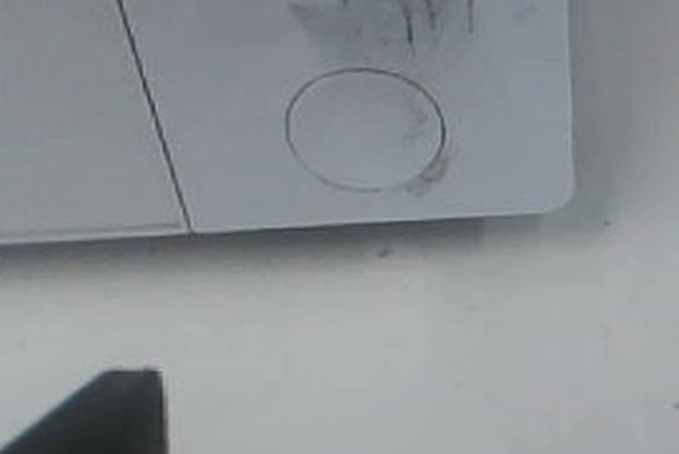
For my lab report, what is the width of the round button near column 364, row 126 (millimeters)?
roughly 35 mm
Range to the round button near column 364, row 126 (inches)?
roughly 11.1 in
